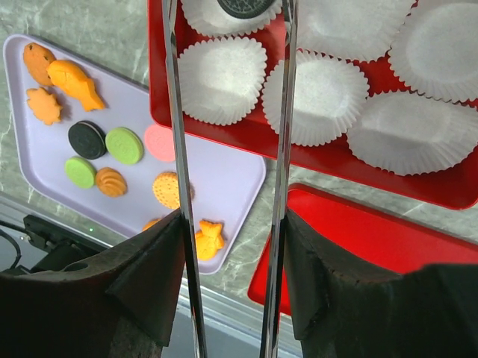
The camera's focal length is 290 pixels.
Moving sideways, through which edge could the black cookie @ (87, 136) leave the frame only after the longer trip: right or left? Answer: right
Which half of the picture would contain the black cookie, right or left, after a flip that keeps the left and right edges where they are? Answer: left
